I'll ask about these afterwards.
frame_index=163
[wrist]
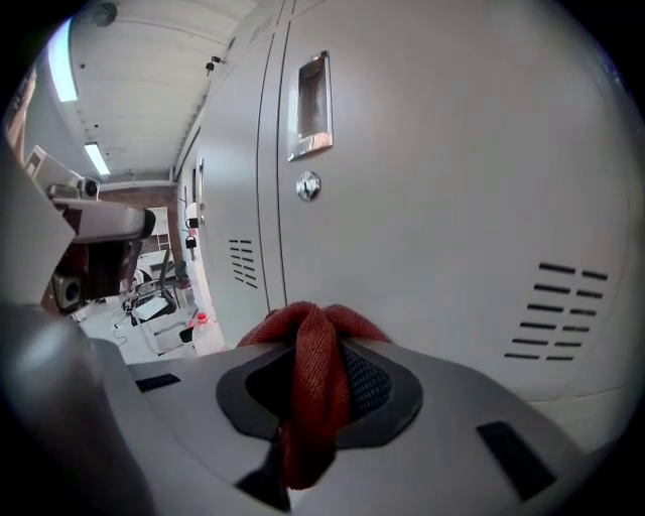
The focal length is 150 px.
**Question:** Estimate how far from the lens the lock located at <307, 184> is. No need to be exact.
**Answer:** 4 in

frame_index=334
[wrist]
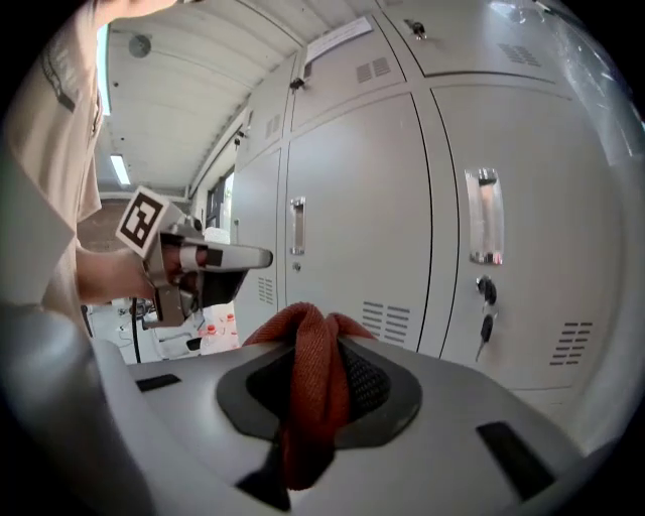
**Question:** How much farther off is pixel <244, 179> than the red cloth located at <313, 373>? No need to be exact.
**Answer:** 14 in

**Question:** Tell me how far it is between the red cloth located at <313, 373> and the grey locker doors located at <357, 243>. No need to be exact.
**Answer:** 7 in

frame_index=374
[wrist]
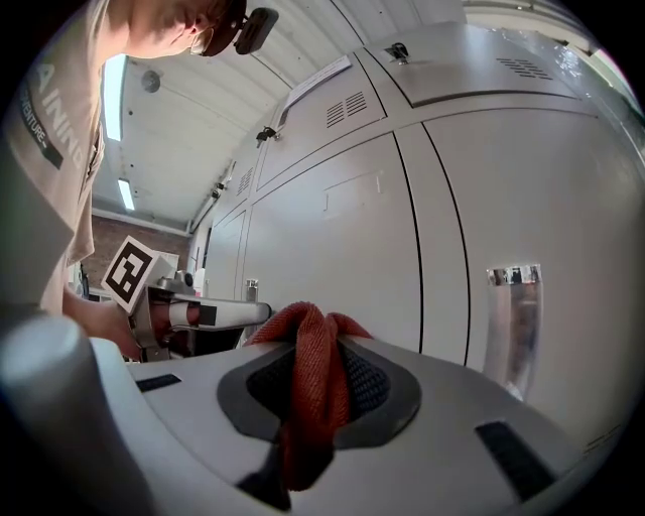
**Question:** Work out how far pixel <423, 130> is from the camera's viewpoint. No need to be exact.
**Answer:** 4 in

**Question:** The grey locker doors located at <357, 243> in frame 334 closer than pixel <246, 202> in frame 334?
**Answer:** yes

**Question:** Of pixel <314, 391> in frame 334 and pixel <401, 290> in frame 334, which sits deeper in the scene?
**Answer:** pixel <401, 290> in frame 334

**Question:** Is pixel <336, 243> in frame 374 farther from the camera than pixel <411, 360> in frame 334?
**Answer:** yes

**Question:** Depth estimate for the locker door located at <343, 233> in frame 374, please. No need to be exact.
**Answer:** 6 in

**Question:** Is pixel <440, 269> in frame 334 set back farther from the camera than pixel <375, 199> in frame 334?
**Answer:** no

